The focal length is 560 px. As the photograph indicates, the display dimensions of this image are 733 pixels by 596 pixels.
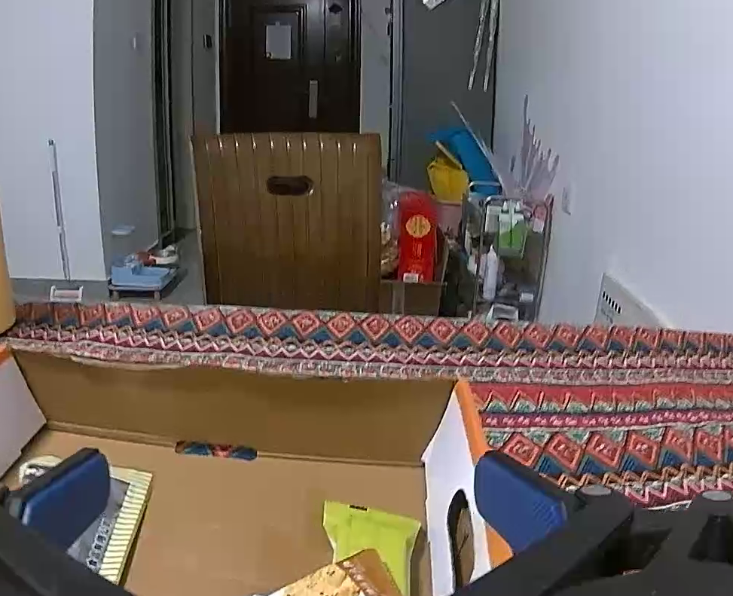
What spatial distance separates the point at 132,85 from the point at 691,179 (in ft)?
9.39

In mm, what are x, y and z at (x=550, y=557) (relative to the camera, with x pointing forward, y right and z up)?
(70, 27, -35)

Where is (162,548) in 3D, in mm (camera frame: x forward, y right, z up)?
(281, -113, -143)

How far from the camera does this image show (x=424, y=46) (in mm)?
2748

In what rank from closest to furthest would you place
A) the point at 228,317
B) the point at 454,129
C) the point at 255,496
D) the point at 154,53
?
1. the point at 255,496
2. the point at 228,317
3. the point at 454,129
4. the point at 154,53

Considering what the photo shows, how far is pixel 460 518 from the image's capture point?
11.13 inches

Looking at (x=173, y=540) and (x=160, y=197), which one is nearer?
(x=173, y=540)

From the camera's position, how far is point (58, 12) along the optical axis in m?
2.20

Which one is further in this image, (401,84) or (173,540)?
(401,84)

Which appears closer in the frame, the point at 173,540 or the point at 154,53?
the point at 173,540

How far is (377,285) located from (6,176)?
2.38 meters

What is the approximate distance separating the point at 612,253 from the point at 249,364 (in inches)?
48.07

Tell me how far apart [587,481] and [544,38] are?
6.604 feet

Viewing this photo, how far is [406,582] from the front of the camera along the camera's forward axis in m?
0.26

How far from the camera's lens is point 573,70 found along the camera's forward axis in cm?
167.4

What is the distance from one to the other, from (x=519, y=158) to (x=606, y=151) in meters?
0.93

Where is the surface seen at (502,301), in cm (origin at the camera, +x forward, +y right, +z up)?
(209.5, 52.0, -0.9)

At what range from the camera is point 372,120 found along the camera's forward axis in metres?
4.60

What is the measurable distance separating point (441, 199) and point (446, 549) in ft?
8.20

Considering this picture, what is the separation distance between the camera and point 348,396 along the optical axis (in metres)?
0.35

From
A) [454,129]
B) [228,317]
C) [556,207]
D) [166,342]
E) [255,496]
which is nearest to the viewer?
[255,496]

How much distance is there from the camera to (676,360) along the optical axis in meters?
0.55

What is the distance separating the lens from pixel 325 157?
1136mm
